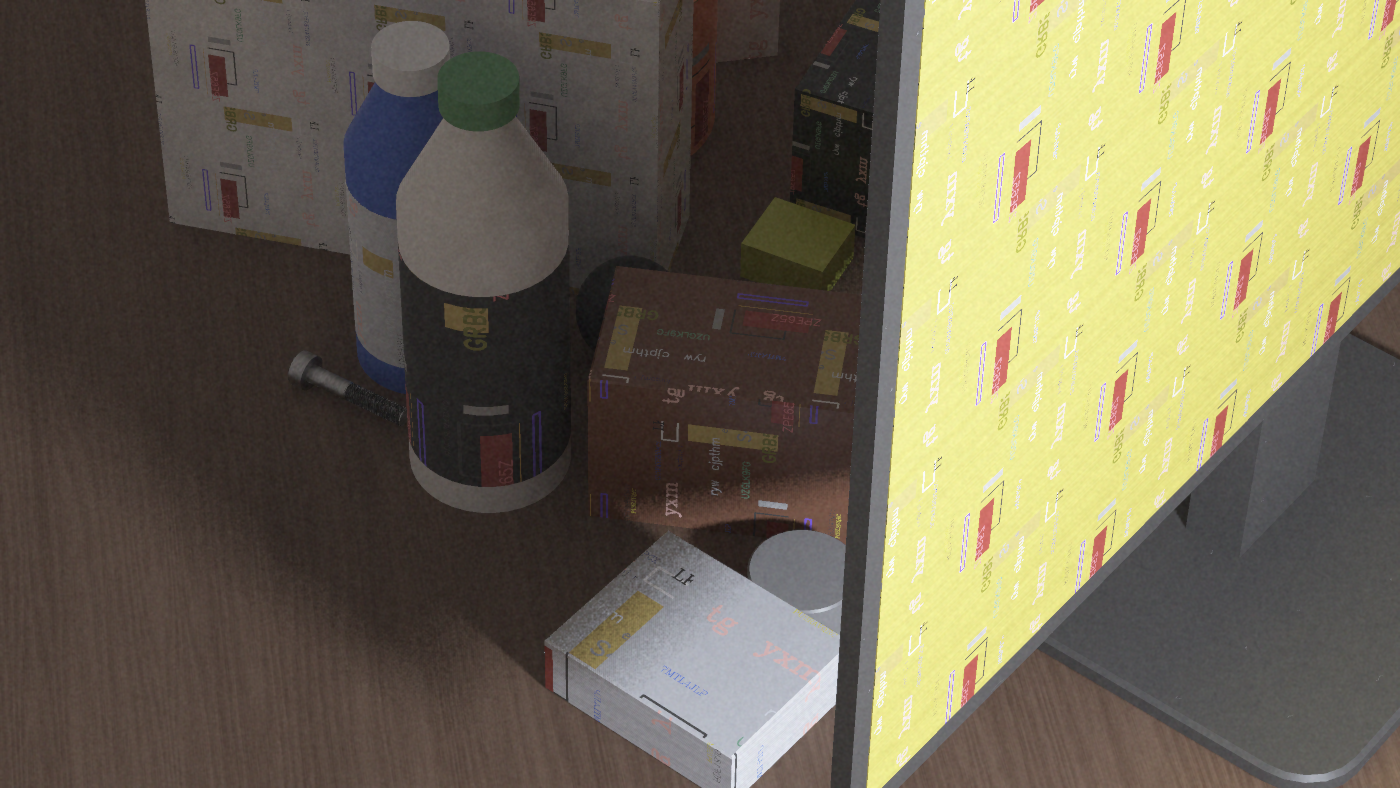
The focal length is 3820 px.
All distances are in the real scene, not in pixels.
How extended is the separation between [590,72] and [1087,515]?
1.060 feet

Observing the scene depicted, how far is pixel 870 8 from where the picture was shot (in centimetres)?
162.8

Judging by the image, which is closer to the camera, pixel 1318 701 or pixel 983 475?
pixel 983 475

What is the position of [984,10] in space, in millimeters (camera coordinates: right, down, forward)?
(78, -106, 1053)

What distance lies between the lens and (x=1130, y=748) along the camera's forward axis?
1435 mm

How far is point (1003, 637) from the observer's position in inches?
50.92

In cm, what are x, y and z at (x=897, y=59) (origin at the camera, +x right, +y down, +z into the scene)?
(5.3, -9.0, 102.8)

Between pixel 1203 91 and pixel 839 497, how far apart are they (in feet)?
1.066

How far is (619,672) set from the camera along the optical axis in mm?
1420

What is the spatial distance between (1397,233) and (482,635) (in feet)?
1.245

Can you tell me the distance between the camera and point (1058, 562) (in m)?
1.302

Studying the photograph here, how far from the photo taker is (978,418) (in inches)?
46.69

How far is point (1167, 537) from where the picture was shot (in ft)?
4.916

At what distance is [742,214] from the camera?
1.642m

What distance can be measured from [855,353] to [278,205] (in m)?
0.281

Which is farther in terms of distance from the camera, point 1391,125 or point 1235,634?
point 1235,634

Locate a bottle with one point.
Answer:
[485,299]

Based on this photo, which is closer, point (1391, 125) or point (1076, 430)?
point (1076, 430)
